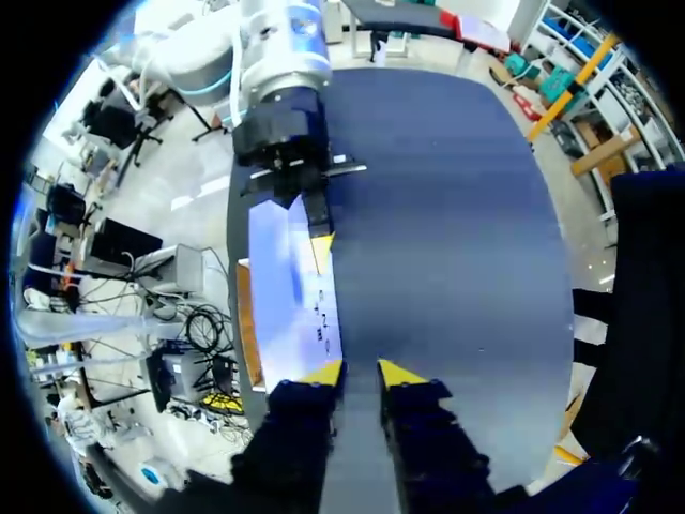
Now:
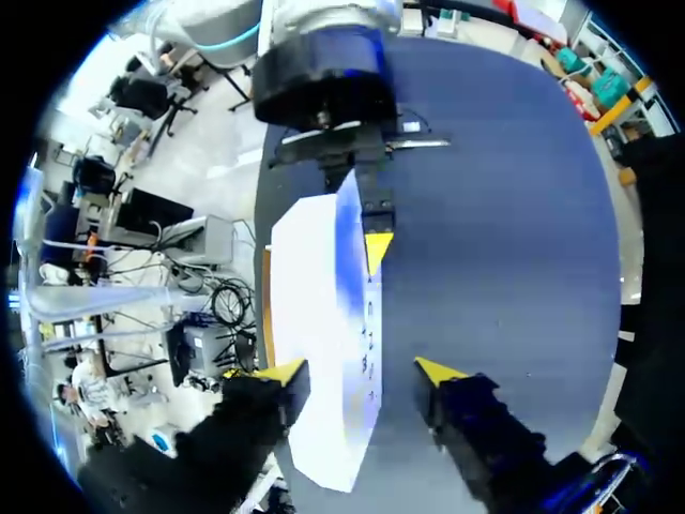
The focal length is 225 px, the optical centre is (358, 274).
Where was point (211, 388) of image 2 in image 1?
[193, 415]
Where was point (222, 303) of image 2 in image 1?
[196, 329]
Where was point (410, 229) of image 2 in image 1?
[349, 237]
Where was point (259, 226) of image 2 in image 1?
[232, 249]
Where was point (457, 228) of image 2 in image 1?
[388, 232]
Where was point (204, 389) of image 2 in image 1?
[187, 417]
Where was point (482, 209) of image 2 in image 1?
[408, 214]
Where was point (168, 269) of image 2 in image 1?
[142, 298]
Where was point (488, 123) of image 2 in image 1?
[415, 141]
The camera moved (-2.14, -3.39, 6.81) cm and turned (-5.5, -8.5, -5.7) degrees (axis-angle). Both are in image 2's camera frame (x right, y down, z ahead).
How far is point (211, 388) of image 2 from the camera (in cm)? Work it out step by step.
Match in image 1: (193, 415)
Lens distortion: too large to triangulate
Depth ≈ 112.7 cm
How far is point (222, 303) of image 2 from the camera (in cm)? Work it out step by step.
Match in image 1: (196, 329)
Lens distortion: too large to triangulate
Depth ≈ 102.7 cm
